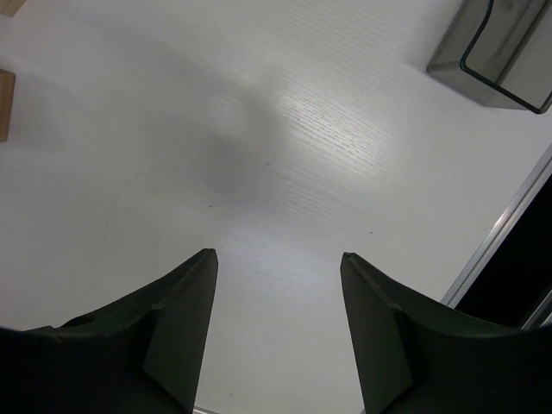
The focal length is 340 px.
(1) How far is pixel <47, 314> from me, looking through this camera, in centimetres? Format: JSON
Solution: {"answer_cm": 35.0}
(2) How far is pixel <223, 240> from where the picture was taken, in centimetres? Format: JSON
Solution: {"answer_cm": 33.7}
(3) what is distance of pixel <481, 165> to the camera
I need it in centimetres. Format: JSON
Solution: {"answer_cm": 33.0}
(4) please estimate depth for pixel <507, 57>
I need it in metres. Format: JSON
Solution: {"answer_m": 0.300}
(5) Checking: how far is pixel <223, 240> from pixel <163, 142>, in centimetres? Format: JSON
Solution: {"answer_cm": 10.8}
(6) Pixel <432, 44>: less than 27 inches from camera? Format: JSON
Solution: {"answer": true}
